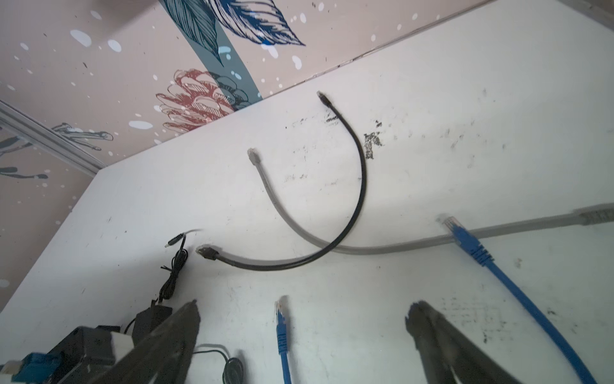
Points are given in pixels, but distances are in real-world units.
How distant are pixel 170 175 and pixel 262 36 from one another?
345 millimetres

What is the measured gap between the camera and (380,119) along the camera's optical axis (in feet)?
1.054

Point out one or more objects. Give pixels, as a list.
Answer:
- black cable (361,198)
- grey cable (276,199)

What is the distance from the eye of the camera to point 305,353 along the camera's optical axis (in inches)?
7.99

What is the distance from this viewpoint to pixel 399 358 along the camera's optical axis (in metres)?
0.175

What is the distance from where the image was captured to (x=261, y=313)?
0.784ft

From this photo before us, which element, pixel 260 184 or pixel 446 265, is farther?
pixel 260 184

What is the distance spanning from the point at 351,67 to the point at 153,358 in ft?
1.538

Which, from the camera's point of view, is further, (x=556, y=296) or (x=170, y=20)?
(x=170, y=20)

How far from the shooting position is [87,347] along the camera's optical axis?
157 millimetres

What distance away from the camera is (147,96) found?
0.550 m

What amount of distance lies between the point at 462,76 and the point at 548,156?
15.1cm

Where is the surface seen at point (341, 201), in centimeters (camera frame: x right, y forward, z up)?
(4.5, 27.3, -1.6)

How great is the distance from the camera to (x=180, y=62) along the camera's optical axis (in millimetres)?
489

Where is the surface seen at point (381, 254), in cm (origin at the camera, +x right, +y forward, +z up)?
(7.7, 22.2, -6.4)

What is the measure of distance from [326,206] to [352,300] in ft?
0.352

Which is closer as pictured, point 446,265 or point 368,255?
point 446,265

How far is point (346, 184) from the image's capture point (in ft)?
0.930
